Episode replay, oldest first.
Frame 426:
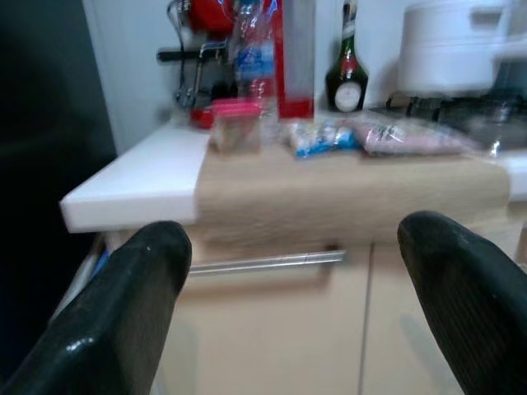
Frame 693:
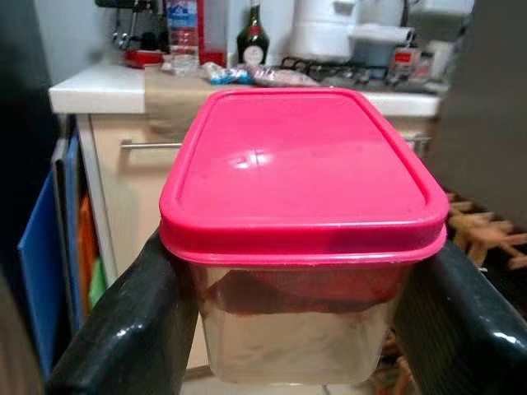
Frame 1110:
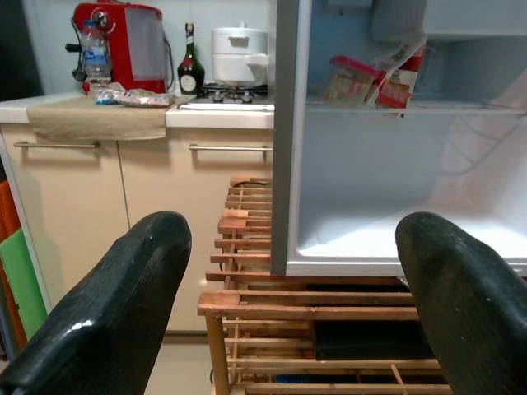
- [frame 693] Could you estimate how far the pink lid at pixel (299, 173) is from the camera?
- I'd say 7.8 centimetres.
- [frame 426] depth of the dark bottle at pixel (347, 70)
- About 72.4 centimetres from the camera.
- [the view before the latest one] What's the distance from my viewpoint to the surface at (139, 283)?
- Its depth is about 6.1 centimetres.
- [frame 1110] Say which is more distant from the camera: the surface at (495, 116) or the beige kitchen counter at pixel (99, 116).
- The beige kitchen counter at pixel (99, 116) lies farther out.
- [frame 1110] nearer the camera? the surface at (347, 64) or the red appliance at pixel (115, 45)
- The surface at (347, 64), it seems.
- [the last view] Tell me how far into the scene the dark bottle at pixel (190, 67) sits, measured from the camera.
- 114.0 centimetres, roughly.
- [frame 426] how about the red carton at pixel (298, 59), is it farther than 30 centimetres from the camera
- Yes
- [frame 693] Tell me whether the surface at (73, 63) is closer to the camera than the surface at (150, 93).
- No
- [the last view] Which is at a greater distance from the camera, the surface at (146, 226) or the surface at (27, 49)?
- It would be the surface at (27, 49).
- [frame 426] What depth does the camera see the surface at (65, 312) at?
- It's roughly 6.0 centimetres from the lens.
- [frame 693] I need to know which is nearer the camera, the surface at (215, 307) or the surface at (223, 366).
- Going with the surface at (215, 307).
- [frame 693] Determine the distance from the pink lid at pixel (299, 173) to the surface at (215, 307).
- Somewhere around 3.6 centimetres.
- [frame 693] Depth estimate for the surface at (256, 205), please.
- 6.6 centimetres.
